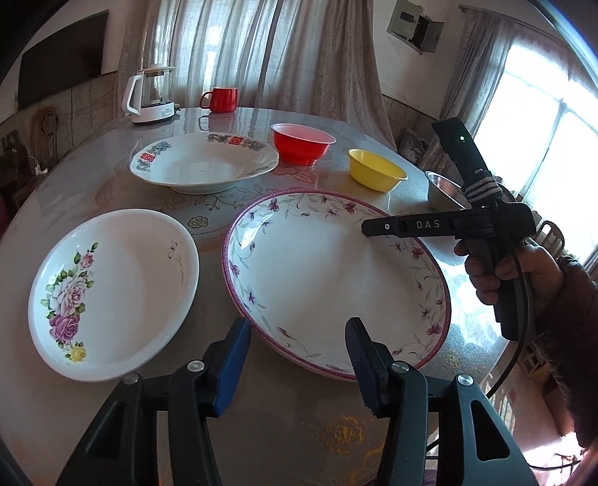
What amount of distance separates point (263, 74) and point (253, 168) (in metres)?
1.703

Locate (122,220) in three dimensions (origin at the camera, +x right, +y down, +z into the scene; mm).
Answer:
(-157, -36, 160)

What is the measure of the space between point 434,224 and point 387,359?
5.65 inches

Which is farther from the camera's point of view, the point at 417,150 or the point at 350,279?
the point at 417,150

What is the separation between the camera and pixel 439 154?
191.1 cm

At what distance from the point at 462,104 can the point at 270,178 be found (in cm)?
258.0

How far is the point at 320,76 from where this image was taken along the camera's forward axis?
137.7cm

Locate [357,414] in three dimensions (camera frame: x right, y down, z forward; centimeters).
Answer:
(4.0, 10.0, 12.1)

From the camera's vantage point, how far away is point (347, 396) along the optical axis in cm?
13.0

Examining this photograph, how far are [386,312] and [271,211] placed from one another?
143 mm

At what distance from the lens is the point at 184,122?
18.32 inches

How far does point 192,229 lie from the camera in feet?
0.673

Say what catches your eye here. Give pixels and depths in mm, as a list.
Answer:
- red mug [220, 99]: 556 mm
- rose plate [119, 284]: 138 mm
- white kettle [149, 94]: 389 mm
- red-lettered plate [202, 165]: 294 mm

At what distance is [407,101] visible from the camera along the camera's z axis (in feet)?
6.599

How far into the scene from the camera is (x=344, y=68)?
1.328m

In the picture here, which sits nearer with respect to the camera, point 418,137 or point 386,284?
point 386,284

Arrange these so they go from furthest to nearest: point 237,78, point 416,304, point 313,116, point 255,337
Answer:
point 237,78 → point 313,116 → point 416,304 → point 255,337

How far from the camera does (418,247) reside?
0.227m
